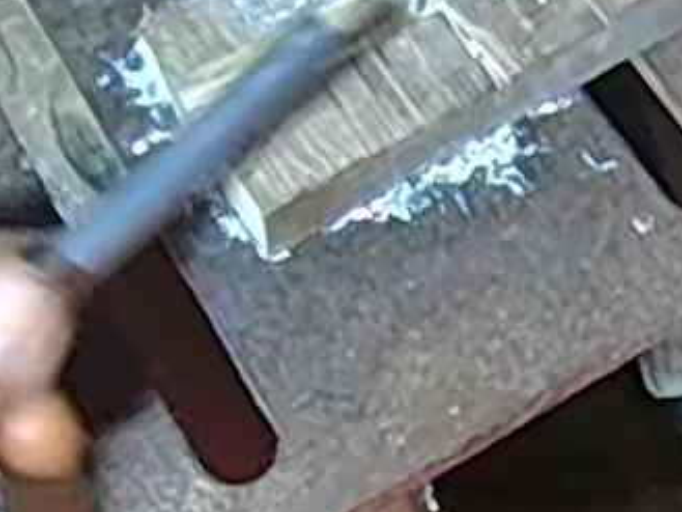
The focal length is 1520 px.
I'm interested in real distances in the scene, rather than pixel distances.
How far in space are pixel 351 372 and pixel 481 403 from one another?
2.6cm

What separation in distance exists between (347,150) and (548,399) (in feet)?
0.20

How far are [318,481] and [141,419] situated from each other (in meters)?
0.04

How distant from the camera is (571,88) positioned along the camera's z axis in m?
0.32

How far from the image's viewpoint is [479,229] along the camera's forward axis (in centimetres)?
30.7

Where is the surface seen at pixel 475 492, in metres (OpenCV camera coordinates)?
(0.075, 0.130, 0.855)

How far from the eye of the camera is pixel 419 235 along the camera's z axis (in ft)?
1.01

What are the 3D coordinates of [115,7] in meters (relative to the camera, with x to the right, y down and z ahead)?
(-0.049, -0.054, 0.331)

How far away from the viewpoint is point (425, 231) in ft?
1.01

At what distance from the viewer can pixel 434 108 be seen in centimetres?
29.7

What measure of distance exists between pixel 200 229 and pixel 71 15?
0.192ft

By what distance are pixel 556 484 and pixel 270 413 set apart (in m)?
0.60

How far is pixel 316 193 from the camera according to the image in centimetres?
29.2

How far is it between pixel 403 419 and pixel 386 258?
0.03 m

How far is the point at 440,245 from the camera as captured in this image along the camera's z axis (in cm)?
30.6

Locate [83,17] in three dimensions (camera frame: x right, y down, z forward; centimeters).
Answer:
(-5.5, -5.1, 33.1)

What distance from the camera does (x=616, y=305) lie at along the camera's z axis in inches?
11.81

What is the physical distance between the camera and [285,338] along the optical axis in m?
0.30
